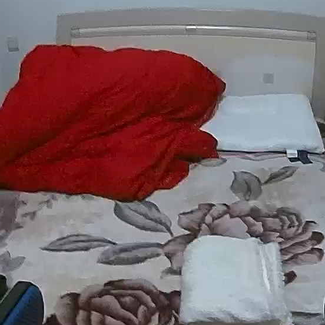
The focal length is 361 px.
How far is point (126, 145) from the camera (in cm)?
130.9
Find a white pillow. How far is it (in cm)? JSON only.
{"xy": [265, 125], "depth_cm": 159.9}
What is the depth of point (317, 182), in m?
1.354
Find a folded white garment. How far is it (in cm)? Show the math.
Pixel: (234, 283)
Edge pixels: (181, 281), (284, 287)
Apparent size = sqrt((284 - 181)^2 + (287 - 281)^2) = 103 px
Actual size: about 26.0 cm
Depth = focal length * actual size / apparent size = 361 * 26.0 / 103 = 91.1 cm
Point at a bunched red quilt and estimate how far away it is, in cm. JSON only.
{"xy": [96, 121], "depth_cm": 130.7}
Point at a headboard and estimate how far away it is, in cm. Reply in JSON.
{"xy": [191, 31], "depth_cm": 167.0}
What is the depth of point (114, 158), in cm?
128.4
